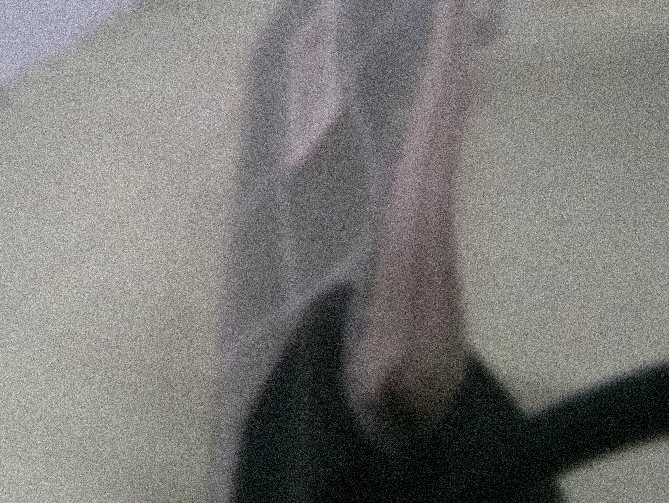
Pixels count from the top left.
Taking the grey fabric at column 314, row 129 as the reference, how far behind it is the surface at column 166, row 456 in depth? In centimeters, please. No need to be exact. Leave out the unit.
3
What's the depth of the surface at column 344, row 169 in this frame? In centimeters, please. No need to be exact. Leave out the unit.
12
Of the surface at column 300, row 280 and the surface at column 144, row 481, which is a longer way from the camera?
surface at column 144, row 481
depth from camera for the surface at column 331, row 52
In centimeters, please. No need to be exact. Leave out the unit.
15
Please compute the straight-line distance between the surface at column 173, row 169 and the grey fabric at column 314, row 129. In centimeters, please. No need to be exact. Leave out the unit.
20
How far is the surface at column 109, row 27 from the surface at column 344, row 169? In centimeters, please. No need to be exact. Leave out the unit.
61
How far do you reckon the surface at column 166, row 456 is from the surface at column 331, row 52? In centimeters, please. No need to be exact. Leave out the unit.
13
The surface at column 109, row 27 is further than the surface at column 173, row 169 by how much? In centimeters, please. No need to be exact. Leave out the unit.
30
